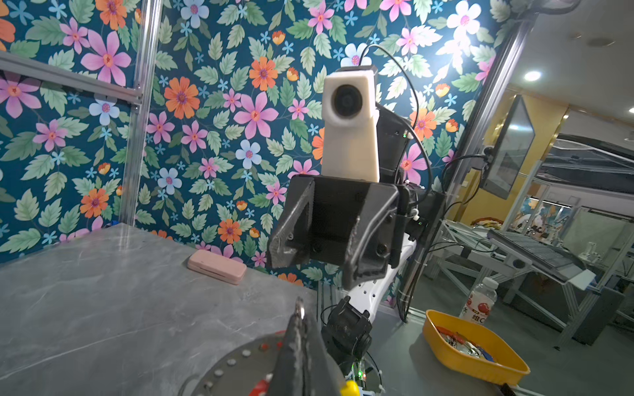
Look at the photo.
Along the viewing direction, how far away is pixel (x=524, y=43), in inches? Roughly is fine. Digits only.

23

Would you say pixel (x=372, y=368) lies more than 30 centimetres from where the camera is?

yes

